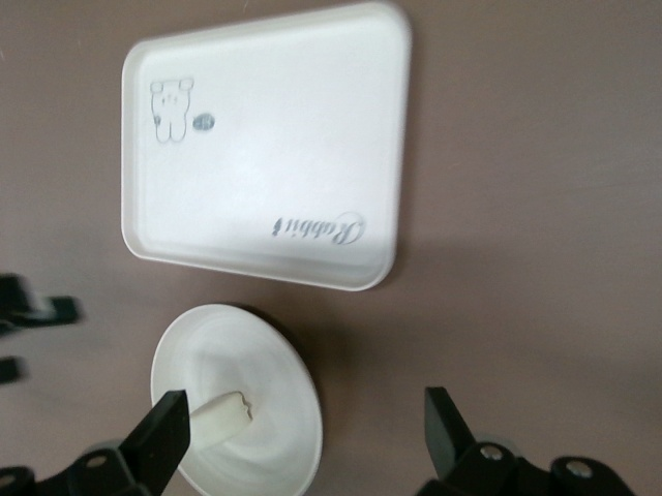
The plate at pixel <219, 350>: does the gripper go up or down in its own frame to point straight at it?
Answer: Down.
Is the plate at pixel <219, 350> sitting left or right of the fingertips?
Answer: Left.
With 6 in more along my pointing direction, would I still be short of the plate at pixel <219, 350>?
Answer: Yes.
